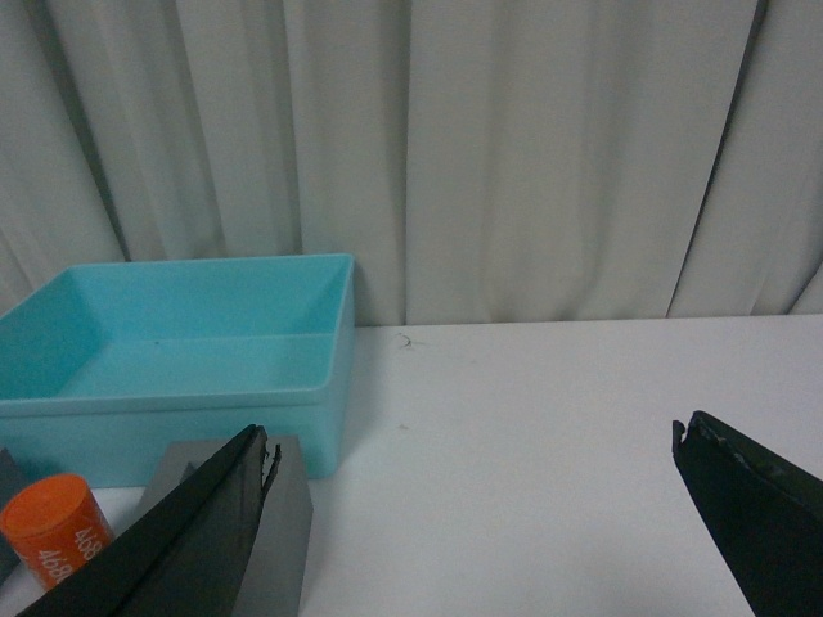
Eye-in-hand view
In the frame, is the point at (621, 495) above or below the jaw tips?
below
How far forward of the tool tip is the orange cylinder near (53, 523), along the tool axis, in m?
around 0.121 m
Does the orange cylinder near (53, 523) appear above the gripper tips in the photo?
no
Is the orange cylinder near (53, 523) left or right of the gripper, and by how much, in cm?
left by 22.0 cm
